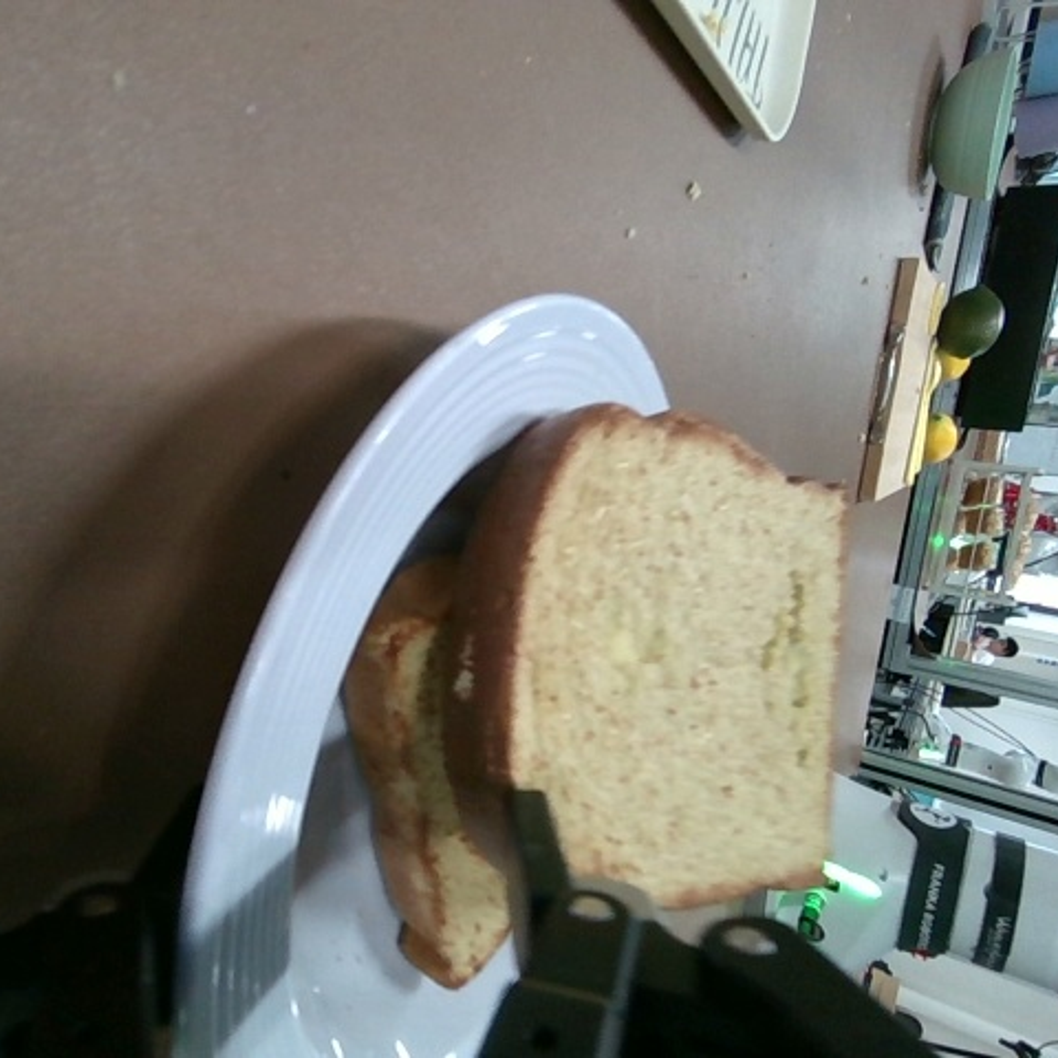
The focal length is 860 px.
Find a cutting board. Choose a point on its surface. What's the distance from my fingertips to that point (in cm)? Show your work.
Where the fingertips would meet: at (369, 861), depth: about 16.4 cm
Cutting board: at (904, 386), depth: about 91.9 cm
Forward = object depth - fingertip depth = 91.9 - 16.4 = 75.5 cm
Right of the fingertips: about 53.2 cm
Down from the fingertips: about -22.7 cm
Total distance = sqrt(forward^2 + right^2 + down^2) = sqrt(75.5^2 + 53.2^2 + (-22.7)^2) = 95.1 cm
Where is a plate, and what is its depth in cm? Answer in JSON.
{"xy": [748, 45], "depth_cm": 33.9}
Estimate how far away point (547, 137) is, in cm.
23.2
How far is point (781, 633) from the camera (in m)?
0.218
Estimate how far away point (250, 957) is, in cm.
12.6
